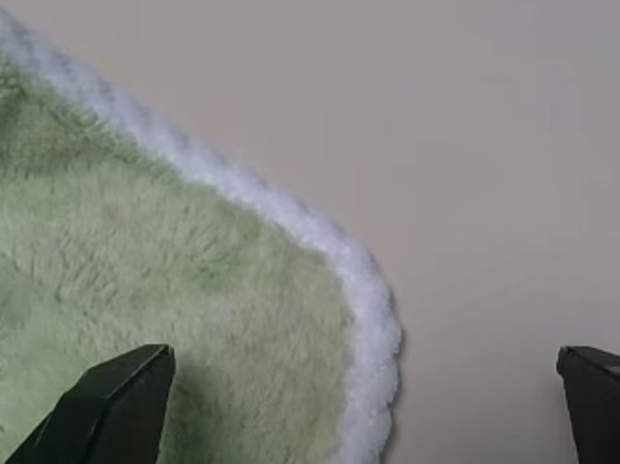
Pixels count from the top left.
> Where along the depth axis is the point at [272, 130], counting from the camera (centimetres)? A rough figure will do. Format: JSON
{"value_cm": 17}
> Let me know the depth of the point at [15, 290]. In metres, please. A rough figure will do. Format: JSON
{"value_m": 0.14}
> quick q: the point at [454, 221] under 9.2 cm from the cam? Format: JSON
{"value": false}
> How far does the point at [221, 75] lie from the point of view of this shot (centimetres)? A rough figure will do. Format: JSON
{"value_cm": 18}
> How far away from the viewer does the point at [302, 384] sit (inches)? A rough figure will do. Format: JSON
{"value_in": 6}
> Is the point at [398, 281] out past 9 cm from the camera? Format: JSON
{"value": true}
